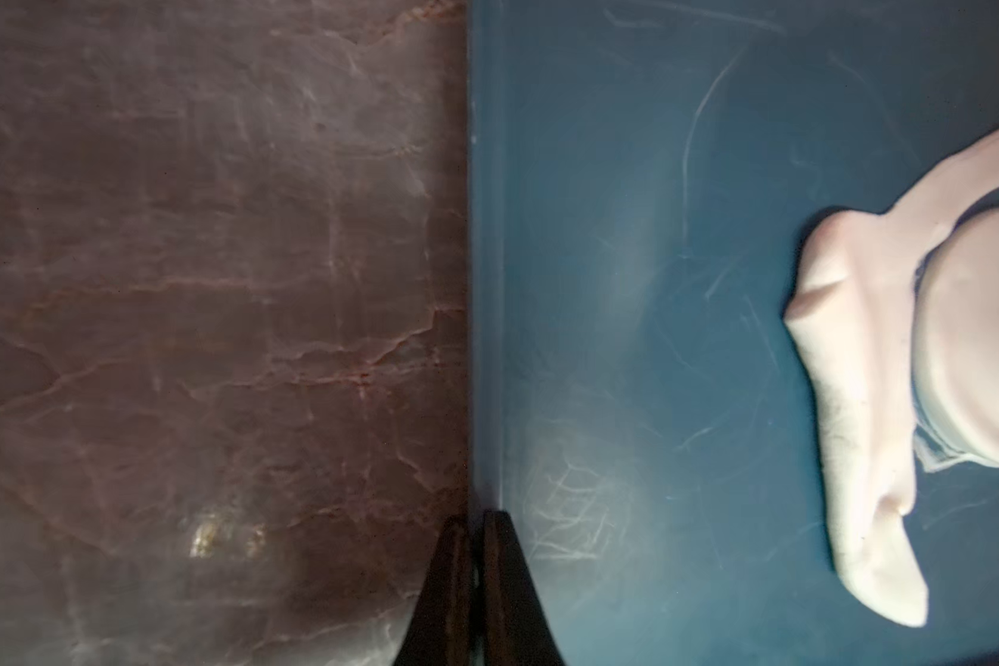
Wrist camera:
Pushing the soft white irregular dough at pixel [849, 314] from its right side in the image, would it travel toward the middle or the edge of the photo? The middle
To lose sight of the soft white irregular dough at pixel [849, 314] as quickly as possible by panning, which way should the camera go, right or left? Left
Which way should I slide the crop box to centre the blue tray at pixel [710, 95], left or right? Right
